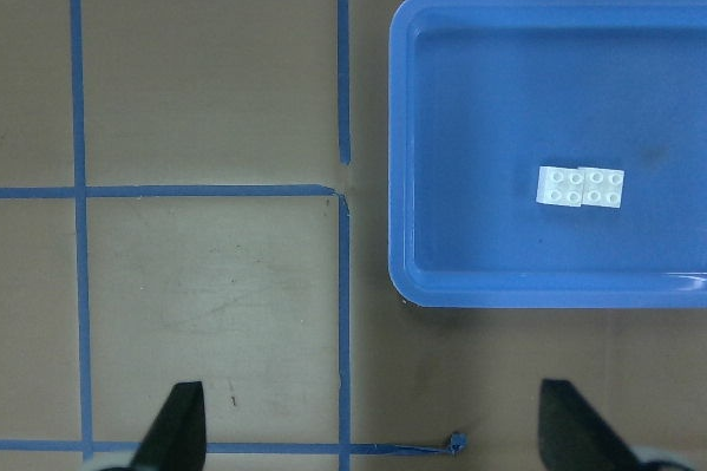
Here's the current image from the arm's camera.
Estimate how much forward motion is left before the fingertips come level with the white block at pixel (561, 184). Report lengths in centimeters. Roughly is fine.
Approx. 31 centimeters.
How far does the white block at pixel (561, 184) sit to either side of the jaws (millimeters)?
180 millimeters to the right, more or less.
